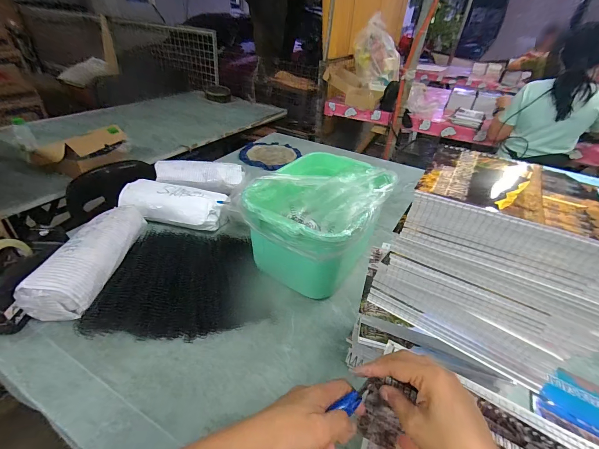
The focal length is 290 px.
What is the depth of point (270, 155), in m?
1.185
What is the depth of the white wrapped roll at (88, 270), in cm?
59.6
